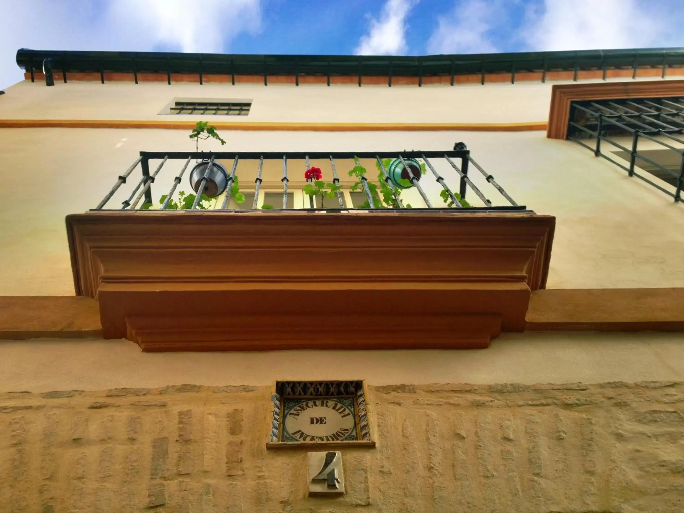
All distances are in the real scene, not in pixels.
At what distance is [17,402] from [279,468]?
1.24 m

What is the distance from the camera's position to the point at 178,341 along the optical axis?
10.2 feet

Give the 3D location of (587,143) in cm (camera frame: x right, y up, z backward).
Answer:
(265, 121, -650)

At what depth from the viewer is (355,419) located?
2.71m

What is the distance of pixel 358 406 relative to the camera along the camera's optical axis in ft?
9.11

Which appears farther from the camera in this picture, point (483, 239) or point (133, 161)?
point (133, 161)

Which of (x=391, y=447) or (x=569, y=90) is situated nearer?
(x=391, y=447)

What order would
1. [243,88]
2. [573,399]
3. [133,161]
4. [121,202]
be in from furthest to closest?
[243,88] → [133,161] → [121,202] → [573,399]

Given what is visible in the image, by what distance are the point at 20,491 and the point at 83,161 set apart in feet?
13.3

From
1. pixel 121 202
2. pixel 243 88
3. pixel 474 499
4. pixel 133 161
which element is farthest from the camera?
pixel 243 88

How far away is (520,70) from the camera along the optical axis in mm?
10063

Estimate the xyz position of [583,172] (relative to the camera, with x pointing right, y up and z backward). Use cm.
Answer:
(226, 78, -563)

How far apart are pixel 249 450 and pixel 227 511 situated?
27cm

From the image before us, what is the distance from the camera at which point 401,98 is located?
877cm

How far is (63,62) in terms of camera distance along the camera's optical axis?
9413 millimetres

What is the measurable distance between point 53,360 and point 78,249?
0.61 metres

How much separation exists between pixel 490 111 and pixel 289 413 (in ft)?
20.6

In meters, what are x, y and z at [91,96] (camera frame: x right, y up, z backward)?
(-3.47, 2.21, -8.36)

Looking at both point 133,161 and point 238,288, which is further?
point 133,161

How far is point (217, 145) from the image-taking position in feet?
20.7

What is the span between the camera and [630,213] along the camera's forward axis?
4.75 metres

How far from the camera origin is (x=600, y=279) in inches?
149

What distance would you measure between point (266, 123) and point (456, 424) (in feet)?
16.7
